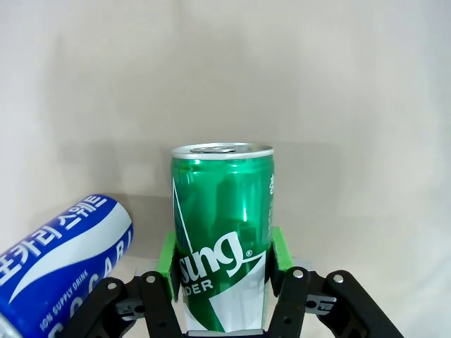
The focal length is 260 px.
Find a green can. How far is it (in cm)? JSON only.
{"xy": [222, 212], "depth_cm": 10.9}
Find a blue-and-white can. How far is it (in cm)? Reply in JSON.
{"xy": [63, 265], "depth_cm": 9.9}
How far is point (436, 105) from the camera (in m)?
0.155
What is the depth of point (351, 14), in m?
0.143
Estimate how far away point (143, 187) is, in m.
0.176
